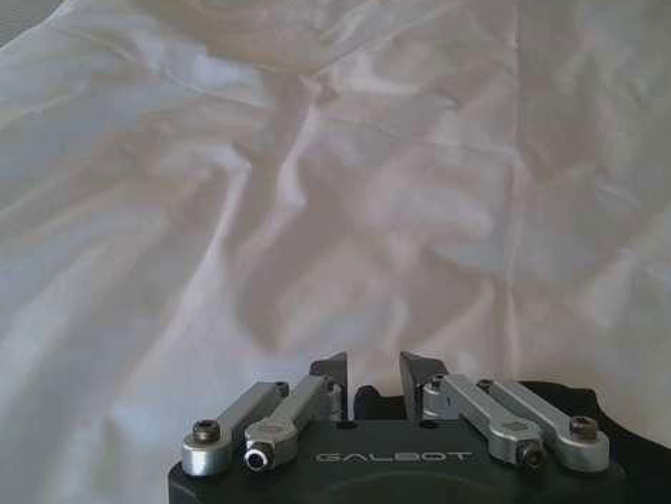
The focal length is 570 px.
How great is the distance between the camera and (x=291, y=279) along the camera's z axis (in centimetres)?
36.8

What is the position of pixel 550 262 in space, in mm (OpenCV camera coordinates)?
(159, 8, 414)

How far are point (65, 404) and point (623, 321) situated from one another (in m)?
0.35

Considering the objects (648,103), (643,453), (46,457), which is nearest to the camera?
(46,457)

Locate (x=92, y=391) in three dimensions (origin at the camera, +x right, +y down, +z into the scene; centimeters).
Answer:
(-13.0, 7.4, 30.3)

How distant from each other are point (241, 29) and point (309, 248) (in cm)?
32.3

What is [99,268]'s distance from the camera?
0.35 metres

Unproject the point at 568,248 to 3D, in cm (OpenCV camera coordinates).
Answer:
(17.9, -0.3, 42.9)

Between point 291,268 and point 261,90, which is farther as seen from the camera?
point 261,90

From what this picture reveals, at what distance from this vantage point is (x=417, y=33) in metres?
0.62

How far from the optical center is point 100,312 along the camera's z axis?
1.086ft

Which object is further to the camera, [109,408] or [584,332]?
[584,332]

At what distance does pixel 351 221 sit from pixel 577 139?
26.7cm

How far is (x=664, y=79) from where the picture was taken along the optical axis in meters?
0.65

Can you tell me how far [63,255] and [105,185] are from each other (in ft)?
0.22

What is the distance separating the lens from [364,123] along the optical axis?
500mm

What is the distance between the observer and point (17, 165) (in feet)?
1.27

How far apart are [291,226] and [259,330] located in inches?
3.60

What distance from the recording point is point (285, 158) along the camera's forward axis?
0.46m

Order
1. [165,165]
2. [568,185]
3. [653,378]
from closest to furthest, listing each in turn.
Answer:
[653,378]
[165,165]
[568,185]

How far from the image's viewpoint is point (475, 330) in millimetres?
356

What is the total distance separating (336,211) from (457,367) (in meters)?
0.15

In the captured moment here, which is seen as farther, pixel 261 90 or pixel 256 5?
pixel 256 5
